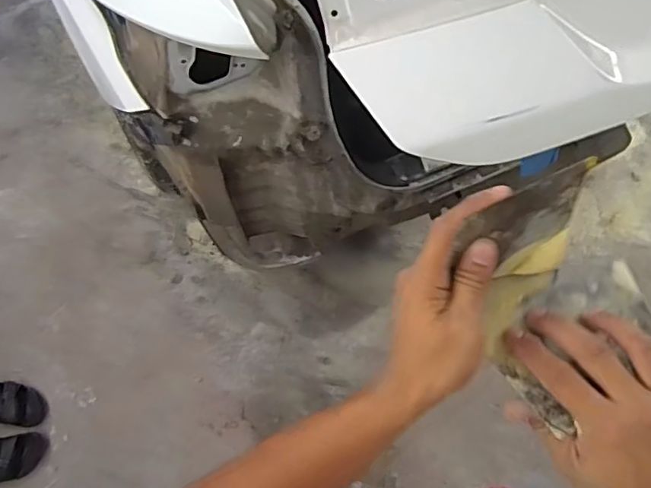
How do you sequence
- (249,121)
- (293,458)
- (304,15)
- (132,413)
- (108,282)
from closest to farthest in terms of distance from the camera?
1. (293,458)
2. (304,15)
3. (249,121)
4. (132,413)
5. (108,282)

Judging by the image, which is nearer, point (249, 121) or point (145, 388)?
point (249, 121)

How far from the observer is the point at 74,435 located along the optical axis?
5.087 ft

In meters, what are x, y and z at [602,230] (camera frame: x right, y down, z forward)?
(0.883, -0.042, 1.748)

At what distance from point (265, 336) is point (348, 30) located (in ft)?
3.973

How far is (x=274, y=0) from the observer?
0.702 meters

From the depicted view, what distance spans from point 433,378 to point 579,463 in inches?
4.22

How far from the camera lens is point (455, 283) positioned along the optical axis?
0.360 meters

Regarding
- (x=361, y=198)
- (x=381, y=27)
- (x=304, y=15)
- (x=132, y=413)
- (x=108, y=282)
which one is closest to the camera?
(x=381, y=27)

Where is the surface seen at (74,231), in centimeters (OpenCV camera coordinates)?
(-84.2, -4.2, 180.5)

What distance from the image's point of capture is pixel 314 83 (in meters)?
0.821

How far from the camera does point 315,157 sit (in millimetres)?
928

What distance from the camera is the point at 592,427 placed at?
34.2 cm

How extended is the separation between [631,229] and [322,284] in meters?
1.007

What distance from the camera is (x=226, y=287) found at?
1720 mm

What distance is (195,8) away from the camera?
28.00 inches

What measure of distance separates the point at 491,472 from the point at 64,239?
1.501 meters

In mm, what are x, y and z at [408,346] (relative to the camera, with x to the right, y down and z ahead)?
(55, 68, 358)

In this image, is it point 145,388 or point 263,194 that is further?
point 145,388

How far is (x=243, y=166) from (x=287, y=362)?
85.2 cm

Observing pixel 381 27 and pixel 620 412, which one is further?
pixel 381 27

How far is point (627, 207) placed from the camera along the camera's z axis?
1.762 metres

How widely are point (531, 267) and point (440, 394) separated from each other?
0.378ft
